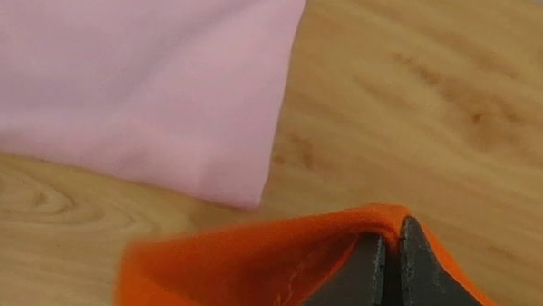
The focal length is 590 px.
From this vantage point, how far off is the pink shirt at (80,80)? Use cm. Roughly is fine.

approximately 40 centimeters

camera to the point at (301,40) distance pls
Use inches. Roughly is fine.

approximately 18 inches

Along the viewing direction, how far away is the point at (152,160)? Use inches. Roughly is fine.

approximately 15 inches

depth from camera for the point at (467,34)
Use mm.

approximately 501 millimeters

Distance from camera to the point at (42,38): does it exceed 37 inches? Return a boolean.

false

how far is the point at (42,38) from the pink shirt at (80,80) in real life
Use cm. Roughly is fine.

approximately 4 centimeters

